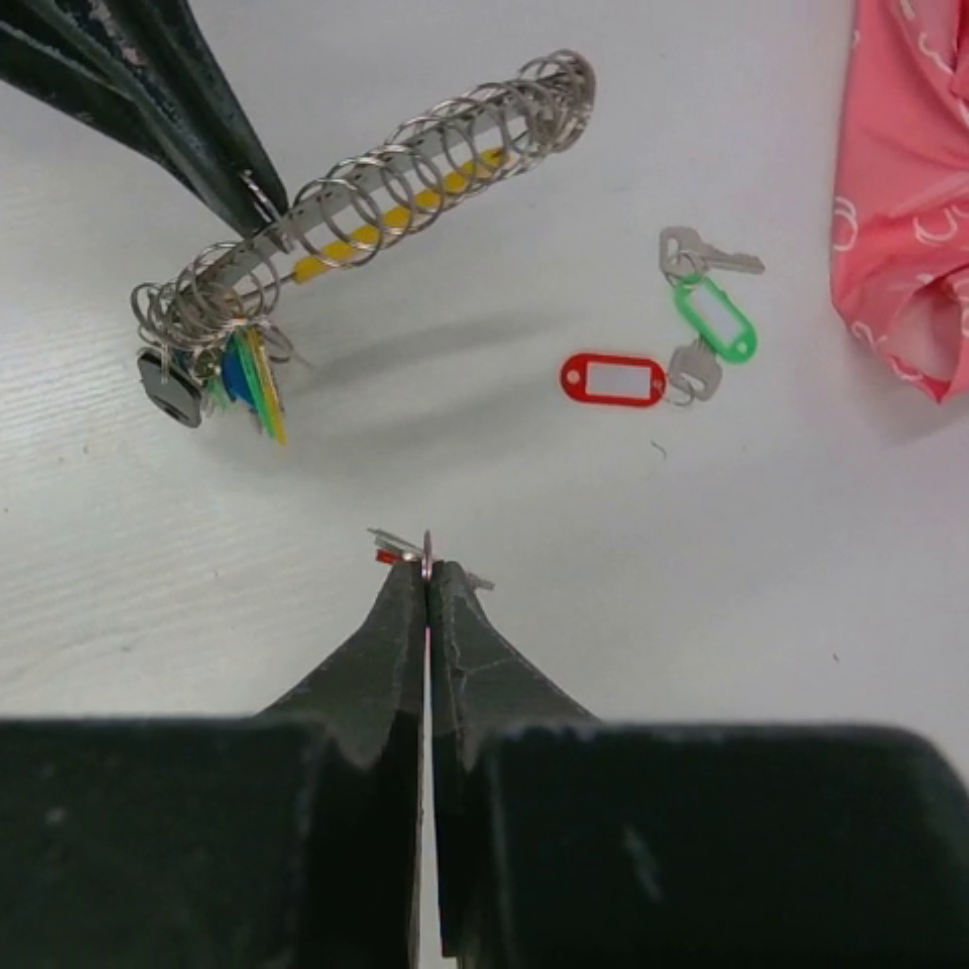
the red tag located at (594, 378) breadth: 2.2 cm
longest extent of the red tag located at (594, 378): 4.7 cm
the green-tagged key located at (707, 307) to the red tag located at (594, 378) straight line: 6.5 cm
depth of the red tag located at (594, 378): 34.9 cm
